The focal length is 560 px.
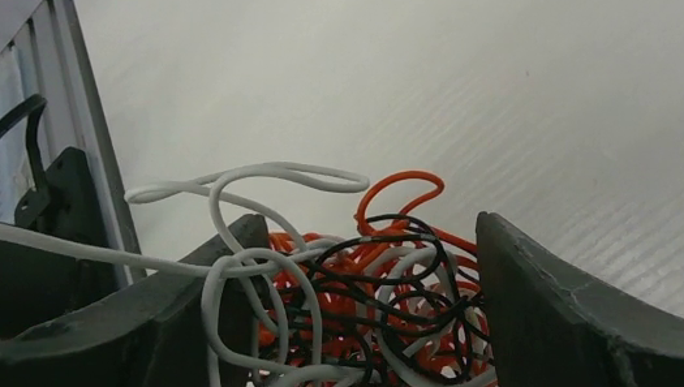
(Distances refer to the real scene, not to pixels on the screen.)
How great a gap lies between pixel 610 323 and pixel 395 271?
0.07m

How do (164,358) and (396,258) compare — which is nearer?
(164,358)

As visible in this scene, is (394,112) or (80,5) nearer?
(394,112)

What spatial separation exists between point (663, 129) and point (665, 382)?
0.15 m

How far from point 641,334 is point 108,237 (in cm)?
31.8

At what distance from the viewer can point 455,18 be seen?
0.786 ft

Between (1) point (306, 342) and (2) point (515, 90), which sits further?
(2) point (515, 90)

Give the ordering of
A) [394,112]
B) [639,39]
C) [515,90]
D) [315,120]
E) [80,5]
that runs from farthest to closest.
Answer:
1. [80,5]
2. [315,120]
3. [394,112]
4. [515,90]
5. [639,39]

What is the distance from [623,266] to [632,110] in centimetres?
5.4

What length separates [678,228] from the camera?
0.550 feet

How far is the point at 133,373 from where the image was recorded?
0.07 meters

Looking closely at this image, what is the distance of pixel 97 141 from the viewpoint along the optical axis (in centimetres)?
38.0

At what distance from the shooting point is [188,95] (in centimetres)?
34.2

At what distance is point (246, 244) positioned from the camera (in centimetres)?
12.6

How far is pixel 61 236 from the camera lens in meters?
0.35

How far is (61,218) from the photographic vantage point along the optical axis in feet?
1.19

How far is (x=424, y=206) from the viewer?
0.22m

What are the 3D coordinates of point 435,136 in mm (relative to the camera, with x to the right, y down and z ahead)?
(39, -24, 229)

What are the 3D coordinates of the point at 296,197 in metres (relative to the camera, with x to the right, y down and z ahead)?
(-0.021, 0.001, 0.267)

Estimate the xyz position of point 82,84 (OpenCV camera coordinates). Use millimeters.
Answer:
(-191, -81, 422)

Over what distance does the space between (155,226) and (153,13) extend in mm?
164

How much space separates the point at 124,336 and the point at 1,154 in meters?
0.46

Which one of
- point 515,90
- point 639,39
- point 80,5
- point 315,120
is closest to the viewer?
point 639,39
